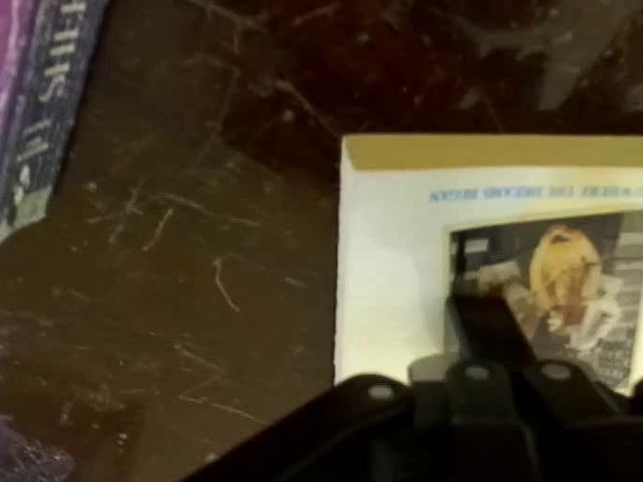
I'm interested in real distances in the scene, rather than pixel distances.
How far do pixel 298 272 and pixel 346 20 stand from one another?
0.216 feet

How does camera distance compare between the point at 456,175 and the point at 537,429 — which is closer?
the point at 537,429

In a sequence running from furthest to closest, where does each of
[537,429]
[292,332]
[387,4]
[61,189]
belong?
[292,332], [61,189], [387,4], [537,429]

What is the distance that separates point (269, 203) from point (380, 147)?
32 millimetres

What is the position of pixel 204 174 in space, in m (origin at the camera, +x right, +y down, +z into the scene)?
(-0.027, -0.016, 0.166)

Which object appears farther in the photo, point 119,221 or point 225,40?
point 119,221

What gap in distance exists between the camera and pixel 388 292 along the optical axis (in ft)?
0.542

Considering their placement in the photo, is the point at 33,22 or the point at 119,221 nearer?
the point at 33,22

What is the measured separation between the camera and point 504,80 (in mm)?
155

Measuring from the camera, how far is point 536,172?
152mm

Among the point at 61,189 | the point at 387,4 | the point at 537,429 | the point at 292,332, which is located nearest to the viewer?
the point at 537,429

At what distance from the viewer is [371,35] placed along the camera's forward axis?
0.149 m

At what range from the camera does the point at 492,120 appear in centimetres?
16.0

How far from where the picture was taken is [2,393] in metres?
0.200

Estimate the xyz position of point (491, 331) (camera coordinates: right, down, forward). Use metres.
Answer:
(0.036, 0.019, 0.145)

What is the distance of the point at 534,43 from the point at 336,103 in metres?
0.046

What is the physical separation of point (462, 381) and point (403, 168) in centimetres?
5.0

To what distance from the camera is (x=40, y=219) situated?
0.169 meters

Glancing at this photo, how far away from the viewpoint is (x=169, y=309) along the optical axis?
0.186 m

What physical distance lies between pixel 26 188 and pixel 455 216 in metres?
0.094

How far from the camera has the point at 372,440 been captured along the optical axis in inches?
4.36

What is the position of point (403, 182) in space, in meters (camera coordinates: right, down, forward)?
(0.018, -0.013, 0.150)

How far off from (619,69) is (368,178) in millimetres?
63
